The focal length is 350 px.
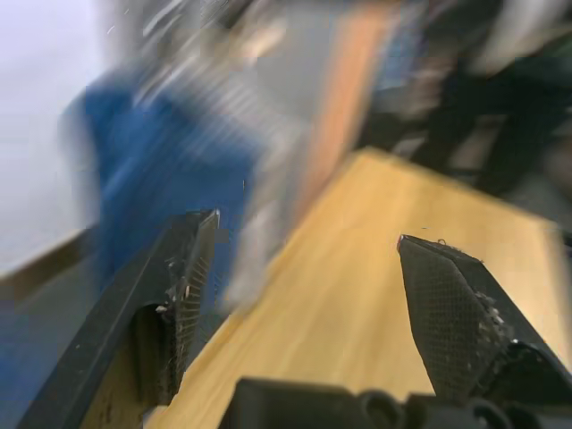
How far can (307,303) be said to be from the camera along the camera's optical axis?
0.344m

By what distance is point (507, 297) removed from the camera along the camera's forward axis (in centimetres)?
6.7

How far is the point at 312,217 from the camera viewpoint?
44.0 cm

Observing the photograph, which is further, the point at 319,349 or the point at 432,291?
the point at 319,349

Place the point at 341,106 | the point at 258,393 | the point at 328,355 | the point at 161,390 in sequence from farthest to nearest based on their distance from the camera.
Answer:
the point at 341,106
the point at 328,355
the point at 161,390
the point at 258,393

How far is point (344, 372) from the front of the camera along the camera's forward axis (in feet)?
0.960

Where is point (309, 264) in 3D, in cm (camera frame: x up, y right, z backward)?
(-5.4, 2.5, -38.1)

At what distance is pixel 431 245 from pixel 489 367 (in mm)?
33

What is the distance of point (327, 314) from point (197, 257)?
0.281 m

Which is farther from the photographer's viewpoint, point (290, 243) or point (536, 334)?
point (290, 243)

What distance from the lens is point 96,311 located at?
59 mm

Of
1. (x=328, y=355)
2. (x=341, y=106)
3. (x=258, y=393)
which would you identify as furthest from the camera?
(x=341, y=106)

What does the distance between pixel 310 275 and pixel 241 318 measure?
0.086 m

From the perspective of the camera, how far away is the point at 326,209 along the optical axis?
0.454m

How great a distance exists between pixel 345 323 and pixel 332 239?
0.363 ft

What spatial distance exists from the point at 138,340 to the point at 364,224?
0.396 m

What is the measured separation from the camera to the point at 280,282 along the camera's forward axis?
14.20 inches

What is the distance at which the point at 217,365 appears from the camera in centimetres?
29.3

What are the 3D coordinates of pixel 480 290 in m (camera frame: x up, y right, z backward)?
(-0.014, 0.037, -0.067)

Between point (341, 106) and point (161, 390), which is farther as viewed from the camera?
point (341, 106)

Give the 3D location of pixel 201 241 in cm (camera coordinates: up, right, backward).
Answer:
(-0.6, -1.9, -7.9)

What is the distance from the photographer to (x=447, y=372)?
0.072 meters

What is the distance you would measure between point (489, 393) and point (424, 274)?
1.19 inches
